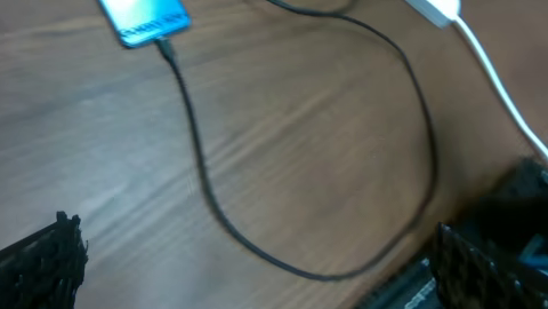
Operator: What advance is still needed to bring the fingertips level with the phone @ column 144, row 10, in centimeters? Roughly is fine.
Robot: 31 cm
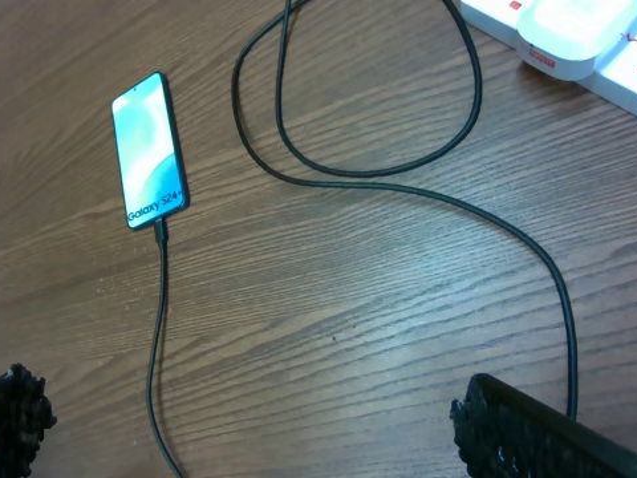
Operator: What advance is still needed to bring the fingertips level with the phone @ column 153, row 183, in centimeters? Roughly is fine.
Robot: 34 cm
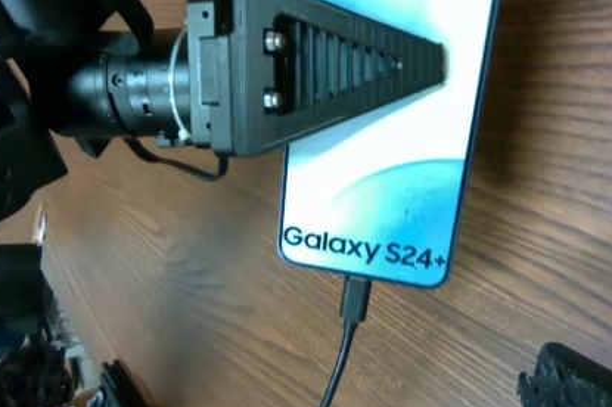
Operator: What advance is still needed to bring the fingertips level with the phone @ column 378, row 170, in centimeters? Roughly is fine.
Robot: 11 cm
